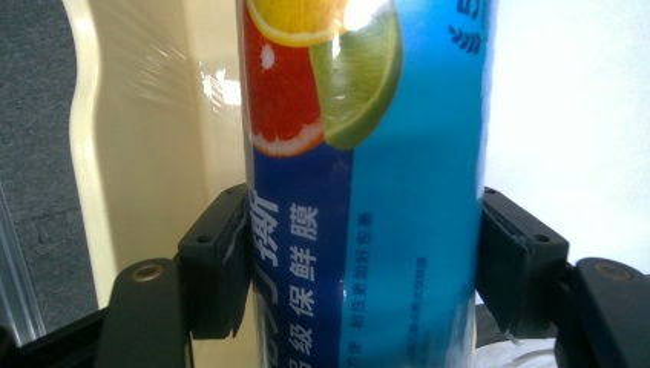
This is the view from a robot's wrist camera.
How far are pixel (80, 28) and pixel (23, 322) from each other, in centimeters? Round it.
117 centimeters
How far are pixel (158, 151) and pixel (230, 20) from each other, in centimeters? Round it.
14 centimeters
How far are pixel (193, 118) and pixel (590, 37) from each other, in centimeters? Round it.
38 centimeters
depth from camera for pixel (590, 37)
(in centimeters) Round it.
32 centimeters
Pixel (23, 322) and pixel (517, 36): which is further from the camera?
Pixel (23, 322)
